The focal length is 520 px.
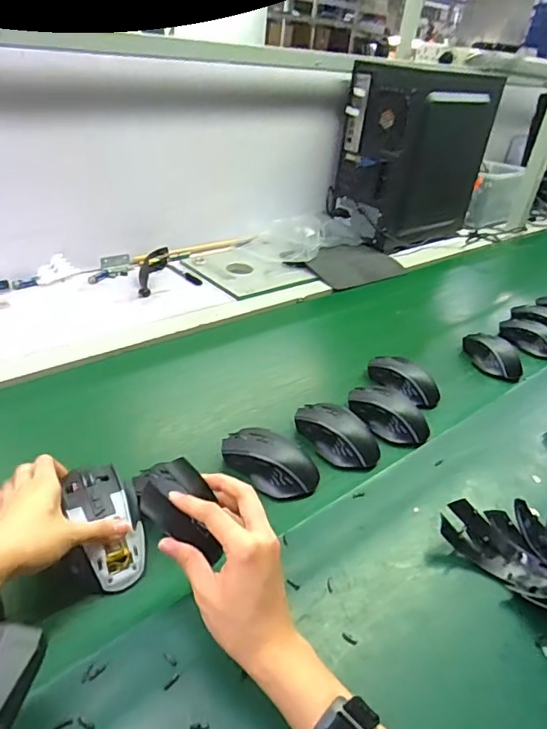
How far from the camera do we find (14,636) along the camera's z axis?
32.7 cm

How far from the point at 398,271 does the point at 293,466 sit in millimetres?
718

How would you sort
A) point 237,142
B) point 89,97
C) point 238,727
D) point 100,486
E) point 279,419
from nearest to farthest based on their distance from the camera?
point 238,727, point 100,486, point 279,419, point 89,97, point 237,142

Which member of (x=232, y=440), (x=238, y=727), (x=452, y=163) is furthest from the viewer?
(x=452, y=163)

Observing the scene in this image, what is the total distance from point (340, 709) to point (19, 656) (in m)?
0.207

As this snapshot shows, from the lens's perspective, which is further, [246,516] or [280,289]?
[280,289]

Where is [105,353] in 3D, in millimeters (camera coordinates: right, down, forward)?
(-251, -16, 772)

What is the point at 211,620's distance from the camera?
373 mm

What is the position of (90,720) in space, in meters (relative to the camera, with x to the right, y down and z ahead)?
(-0.130, 0.252, 0.367)

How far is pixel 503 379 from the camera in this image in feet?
2.749

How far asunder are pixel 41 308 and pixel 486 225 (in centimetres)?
125.4

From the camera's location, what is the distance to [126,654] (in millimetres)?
405

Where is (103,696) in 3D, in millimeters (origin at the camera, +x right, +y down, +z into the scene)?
(-125, 244, 380)

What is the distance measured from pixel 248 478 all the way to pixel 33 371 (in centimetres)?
35.1

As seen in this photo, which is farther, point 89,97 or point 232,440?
point 89,97

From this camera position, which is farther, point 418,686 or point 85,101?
point 85,101

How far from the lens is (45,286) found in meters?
0.924

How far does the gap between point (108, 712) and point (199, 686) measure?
0.217ft

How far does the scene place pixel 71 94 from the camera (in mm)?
857

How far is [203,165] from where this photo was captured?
1.021 metres

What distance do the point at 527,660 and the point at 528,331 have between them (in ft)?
1.945

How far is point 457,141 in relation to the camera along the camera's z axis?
123.0 centimetres

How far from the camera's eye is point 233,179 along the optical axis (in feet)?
3.503
